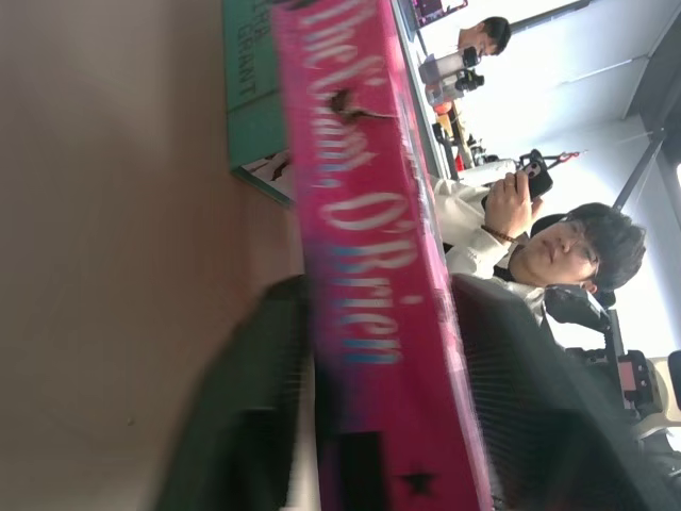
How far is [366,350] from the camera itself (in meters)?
0.080

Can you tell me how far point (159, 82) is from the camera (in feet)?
0.494

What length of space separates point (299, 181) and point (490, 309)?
4.8 cm

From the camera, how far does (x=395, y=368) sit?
0.077 metres

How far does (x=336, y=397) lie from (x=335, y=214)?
0.037 meters

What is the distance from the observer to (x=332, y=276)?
8.6 centimetres

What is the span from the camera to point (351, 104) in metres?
0.097

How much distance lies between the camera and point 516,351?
0.073 metres

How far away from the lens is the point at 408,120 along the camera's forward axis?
0.097m

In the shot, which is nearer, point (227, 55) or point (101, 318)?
point (101, 318)

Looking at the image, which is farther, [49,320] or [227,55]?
[227,55]

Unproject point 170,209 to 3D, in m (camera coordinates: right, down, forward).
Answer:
(-0.057, -0.016, 0.141)

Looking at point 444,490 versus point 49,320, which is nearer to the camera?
point 444,490

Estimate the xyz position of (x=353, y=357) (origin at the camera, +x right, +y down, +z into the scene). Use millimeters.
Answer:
(2, 19, 80)

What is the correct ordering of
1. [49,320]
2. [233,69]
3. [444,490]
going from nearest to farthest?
[444,490] < [49,320] < [233,69]

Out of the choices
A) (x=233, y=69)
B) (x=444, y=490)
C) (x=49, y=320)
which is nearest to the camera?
(x=444, y=490)

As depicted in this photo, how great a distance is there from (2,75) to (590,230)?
1.045m

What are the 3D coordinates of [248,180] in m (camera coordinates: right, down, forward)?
(-0.042, -0.035, 0.190)

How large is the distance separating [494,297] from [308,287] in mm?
38

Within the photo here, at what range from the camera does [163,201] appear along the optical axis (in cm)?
13.8

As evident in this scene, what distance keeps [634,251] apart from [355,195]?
1042mm

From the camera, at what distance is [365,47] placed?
102 millimetres

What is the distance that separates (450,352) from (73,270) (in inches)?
3.62
